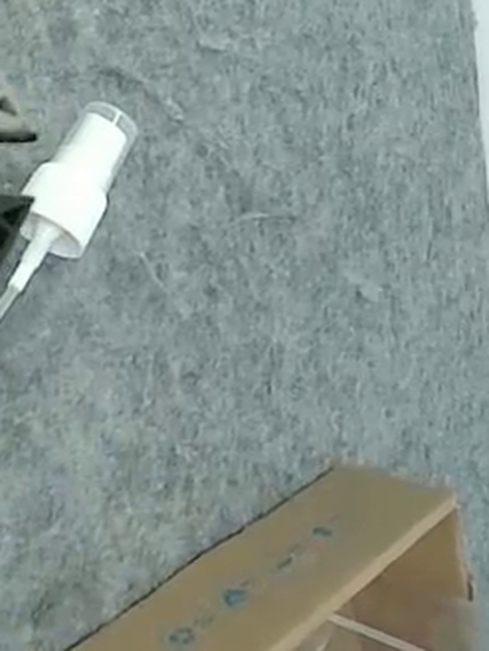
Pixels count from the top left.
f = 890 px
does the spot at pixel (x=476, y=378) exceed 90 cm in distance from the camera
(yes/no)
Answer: no
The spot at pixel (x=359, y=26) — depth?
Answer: 39.5 cm
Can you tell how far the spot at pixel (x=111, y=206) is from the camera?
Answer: 29.5 cm
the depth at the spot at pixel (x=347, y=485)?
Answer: 37.9 cm
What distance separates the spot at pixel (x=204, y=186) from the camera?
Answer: 33.0 cm
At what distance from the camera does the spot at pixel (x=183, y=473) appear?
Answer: 32.8 cm
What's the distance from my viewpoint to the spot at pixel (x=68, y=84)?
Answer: 27.9 cm
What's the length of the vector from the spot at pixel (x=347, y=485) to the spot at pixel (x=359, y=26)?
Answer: 19.9 cm
